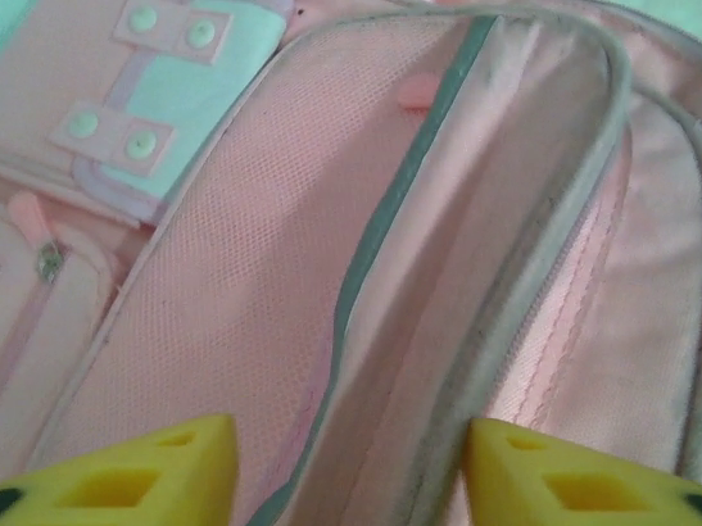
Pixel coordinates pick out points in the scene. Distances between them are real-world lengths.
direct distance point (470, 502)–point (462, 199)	6 cm.
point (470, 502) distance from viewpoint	9 cm.
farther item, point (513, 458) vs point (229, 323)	Point (229, 323).
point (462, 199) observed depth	12 cm.
